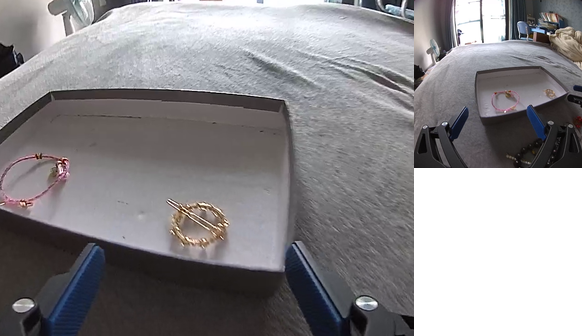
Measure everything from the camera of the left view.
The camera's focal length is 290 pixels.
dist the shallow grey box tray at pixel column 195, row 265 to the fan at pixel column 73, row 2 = 72.8 inches
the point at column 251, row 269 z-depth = 5.3 inches
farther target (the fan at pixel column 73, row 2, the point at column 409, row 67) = the fan at pixel column 73, row 2
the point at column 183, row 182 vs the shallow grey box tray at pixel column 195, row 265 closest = the shallow grey box tray at pixel column 195, row 265
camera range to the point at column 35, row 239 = 7.2 inches
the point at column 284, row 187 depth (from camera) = 8.3 inches
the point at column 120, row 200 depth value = 8.8 inches
